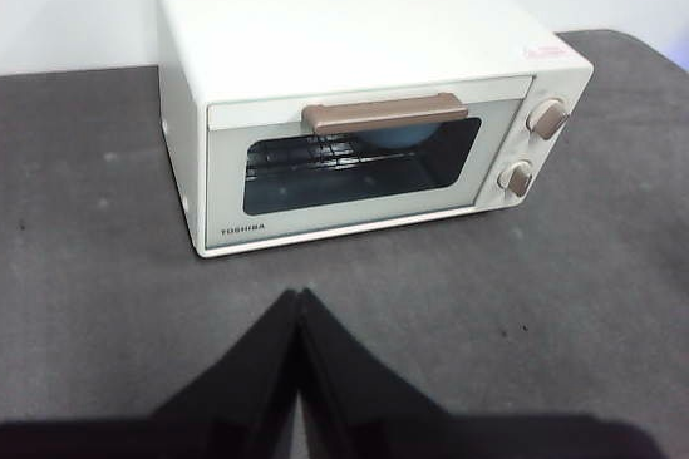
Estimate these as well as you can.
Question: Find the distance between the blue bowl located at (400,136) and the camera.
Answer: Roughly 0.527 m from the viewpoint.

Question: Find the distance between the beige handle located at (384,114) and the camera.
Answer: Roughly 0.441 m from the viewpoint.

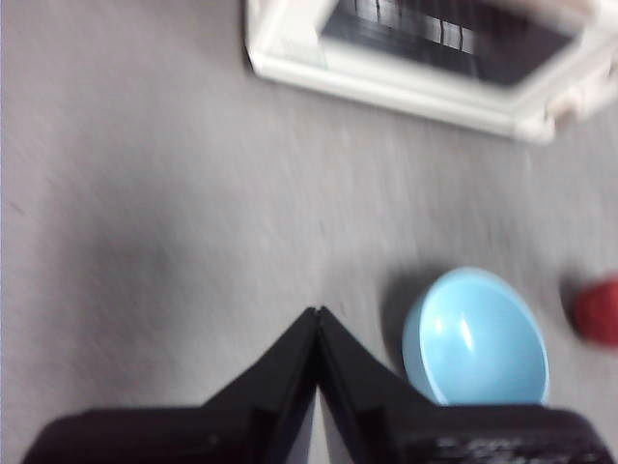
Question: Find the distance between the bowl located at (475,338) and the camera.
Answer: Roughly 0.380 m from the viewpoint.

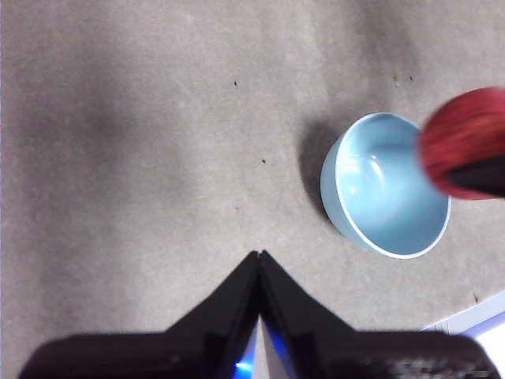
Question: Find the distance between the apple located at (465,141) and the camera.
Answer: Roughly 0.216 m from the viewpoint.

